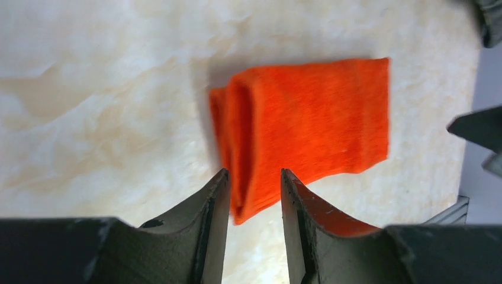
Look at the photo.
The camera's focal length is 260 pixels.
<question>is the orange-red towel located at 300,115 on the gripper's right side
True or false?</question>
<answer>true</answer>
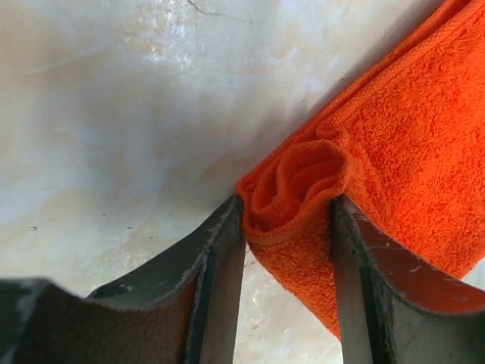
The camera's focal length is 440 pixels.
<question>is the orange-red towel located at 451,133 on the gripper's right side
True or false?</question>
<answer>true</answer>
